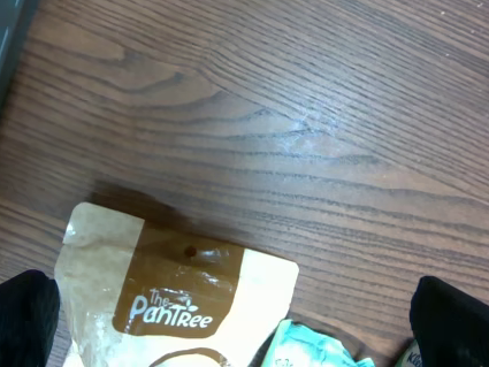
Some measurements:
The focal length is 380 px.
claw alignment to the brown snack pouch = left 32 mm; down 103 mm
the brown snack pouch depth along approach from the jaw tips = 97 mm
